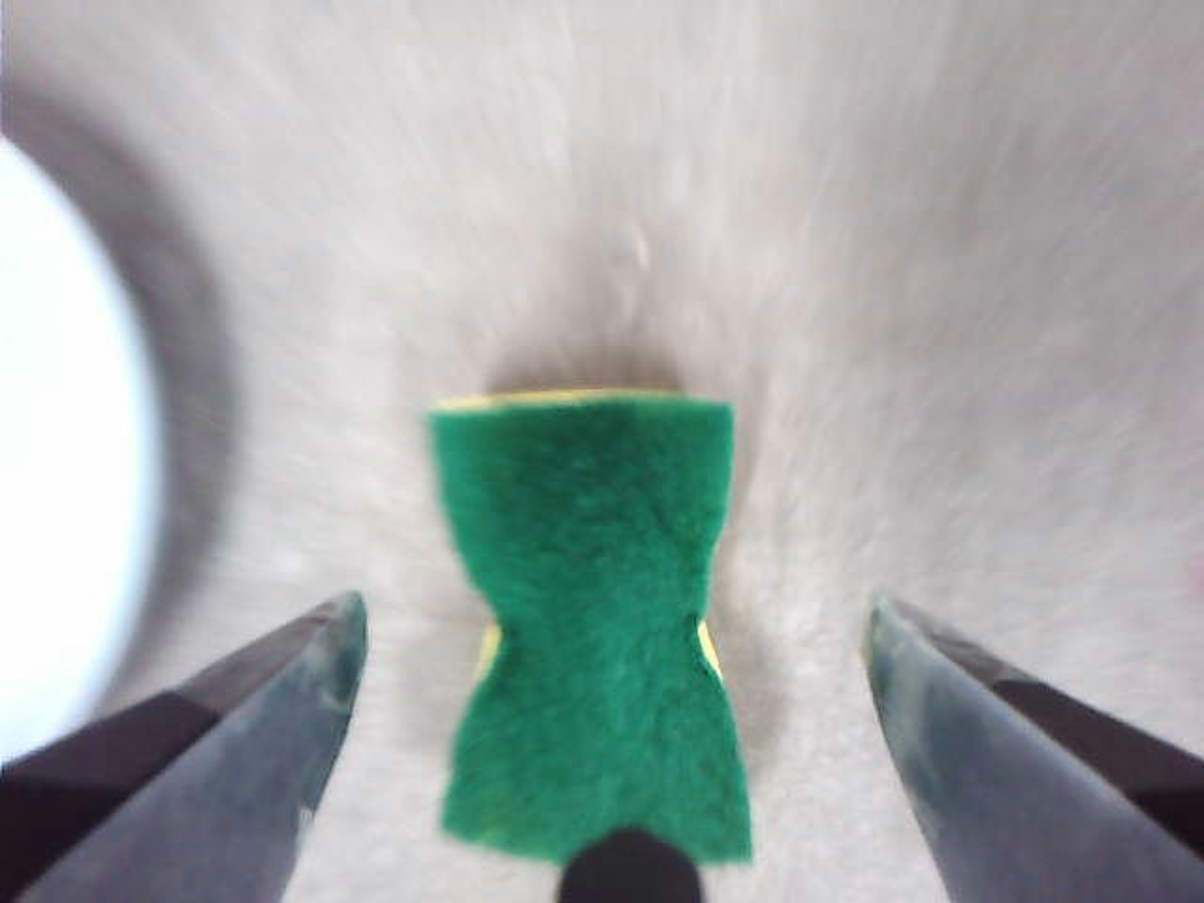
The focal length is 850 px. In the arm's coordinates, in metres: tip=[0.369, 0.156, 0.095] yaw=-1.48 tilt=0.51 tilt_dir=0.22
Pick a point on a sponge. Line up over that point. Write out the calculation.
Sponge: at (589, 610)
Going straight down, the gripper lands at: (629, 601)
Error right in the picture ≈ -0.008 m
Error up in the picture ≈ -0.002 m
Picture right, in the arm's axes = (cos(yaw), sin(yaw)) = (cos(-1.48), sin(-1.48)) = (0.091, -0.996)
Picture up, in the arm's axes = (-sin(yaw), cos(yaw)) = (0.996, 0.091)
Move = error right * picture right + error up * picture up = -0.008 * (0.091, -0.996) + (-0.002) * (0.996, 0.091) = (-0.003, 0.008) m
Target = tip + move = (0.369, 0.156) + (-0.003, 0.008) = (0.366, 0.164) m
Distance to move = sqrt((-0.003)^2 + 0.008^2) = 0.009 m
Lined up already (within 0.02 m)? 0.009 < 0.02, so yes
